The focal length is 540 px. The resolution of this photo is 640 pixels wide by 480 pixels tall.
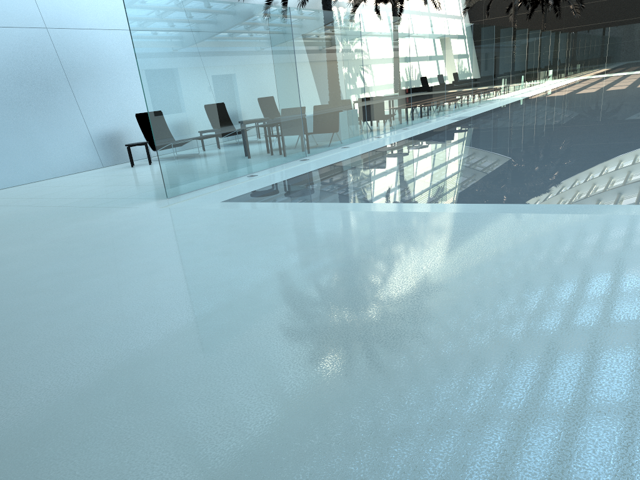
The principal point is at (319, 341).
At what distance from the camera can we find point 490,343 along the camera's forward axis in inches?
109

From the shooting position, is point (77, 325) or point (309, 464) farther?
point (77, 325)

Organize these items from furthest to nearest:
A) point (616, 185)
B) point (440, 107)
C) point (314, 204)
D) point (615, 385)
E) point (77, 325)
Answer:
point (440, 107) → point (314, 204) → point (616, 185) → point (77, 325) → point (615, 385)

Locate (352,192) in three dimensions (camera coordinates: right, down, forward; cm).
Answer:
(44, -197, 723)

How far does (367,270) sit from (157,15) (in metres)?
5.91

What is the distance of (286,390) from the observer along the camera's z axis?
2.56 m

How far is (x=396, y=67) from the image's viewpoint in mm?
14070

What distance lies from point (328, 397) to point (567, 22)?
4228 centimetres

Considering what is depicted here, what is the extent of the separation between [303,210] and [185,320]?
3.16 m

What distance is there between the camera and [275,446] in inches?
85.4

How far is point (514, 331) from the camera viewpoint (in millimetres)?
2870

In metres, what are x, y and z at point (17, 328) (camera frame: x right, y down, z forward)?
(-2.07, -0.09, 3.74)

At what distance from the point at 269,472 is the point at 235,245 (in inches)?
138

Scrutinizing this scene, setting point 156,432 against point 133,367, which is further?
point 133,367

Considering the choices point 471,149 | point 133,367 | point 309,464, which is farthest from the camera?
point 471,149

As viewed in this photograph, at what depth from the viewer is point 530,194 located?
598cm

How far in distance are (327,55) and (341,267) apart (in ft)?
29.0

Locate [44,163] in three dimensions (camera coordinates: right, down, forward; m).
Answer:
(-6.39, -4.12, 12.62)

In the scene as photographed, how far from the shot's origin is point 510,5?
112 feet

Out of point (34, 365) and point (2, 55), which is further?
point (2, 55)

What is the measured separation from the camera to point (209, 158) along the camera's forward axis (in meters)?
8.76

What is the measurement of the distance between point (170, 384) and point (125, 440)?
1.54ft

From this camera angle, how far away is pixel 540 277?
355cm
